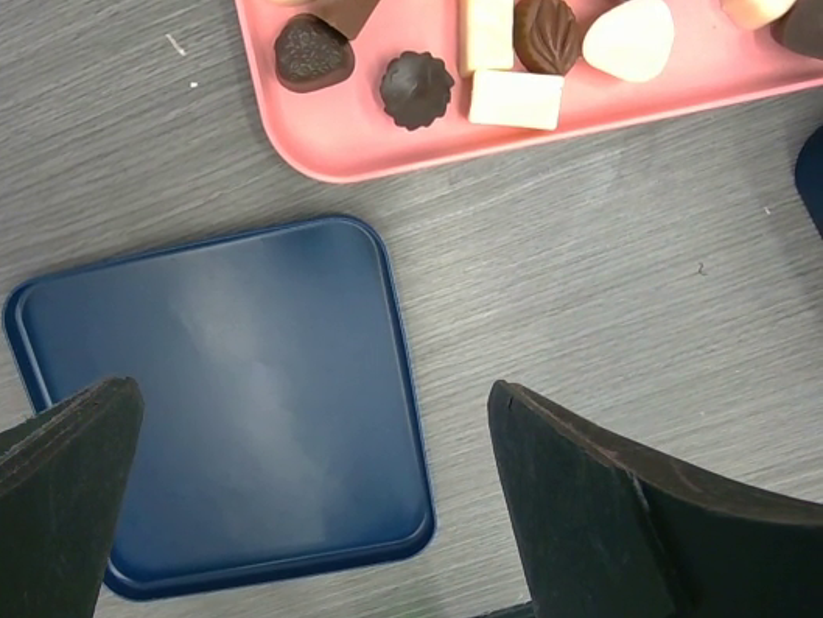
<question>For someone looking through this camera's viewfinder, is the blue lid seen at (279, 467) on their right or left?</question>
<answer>left</answer>
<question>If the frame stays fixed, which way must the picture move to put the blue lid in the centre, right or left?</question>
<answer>right</answer>
